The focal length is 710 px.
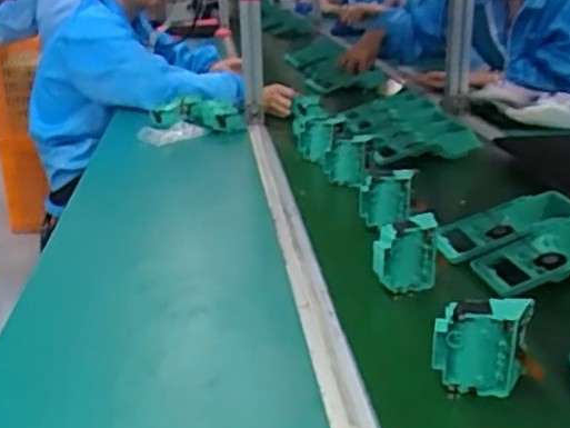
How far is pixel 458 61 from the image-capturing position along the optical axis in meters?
2.348

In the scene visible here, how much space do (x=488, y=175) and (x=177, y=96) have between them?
0.734 metres

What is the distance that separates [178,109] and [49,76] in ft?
1.419

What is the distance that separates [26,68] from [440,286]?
2.181 metres

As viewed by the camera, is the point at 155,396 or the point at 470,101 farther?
the point at 470,101

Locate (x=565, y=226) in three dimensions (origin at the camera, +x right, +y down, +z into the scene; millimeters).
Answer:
(333, 15, 854)

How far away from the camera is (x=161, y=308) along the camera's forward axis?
29.22 inches

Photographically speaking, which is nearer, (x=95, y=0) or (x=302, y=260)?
(x=302, y=260)

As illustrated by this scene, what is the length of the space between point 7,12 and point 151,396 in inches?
86.28

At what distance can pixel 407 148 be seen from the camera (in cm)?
124.9

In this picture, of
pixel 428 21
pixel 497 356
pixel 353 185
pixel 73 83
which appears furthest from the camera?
pixel 428 21

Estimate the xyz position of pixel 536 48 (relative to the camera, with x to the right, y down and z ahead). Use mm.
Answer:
(698, -461, 1991)

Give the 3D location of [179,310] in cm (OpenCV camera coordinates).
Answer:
(-10.8, 9.9, 71.9)

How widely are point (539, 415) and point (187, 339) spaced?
0.313m

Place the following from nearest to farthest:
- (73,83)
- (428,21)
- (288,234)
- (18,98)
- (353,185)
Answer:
(288,234), (353,185), (73,83), (428,21), (18,98)

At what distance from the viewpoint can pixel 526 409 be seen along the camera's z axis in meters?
0.579

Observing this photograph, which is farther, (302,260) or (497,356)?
(302,260)

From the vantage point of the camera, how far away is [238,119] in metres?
1.403

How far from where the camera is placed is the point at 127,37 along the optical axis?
1.714 metres

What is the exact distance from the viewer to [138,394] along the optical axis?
1.922 feet

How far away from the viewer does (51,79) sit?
168.1 centimetres

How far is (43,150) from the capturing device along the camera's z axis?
178.1cm

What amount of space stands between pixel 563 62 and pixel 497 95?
0.467 metres
